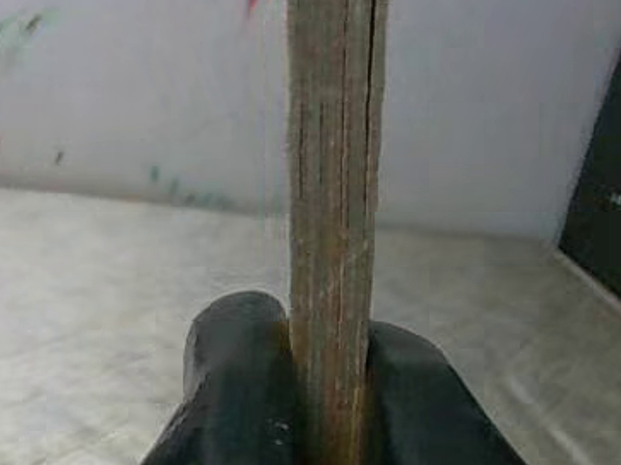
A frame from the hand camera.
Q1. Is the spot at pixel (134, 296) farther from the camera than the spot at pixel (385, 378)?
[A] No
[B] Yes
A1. B

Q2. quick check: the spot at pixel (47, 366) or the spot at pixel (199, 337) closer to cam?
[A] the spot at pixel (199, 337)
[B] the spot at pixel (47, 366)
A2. A

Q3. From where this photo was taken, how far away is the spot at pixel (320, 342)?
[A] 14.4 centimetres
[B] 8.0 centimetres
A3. B

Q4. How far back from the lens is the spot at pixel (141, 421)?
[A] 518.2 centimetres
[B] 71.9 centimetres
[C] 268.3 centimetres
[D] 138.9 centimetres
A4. B

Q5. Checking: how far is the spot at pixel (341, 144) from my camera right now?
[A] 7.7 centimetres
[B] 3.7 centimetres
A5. A

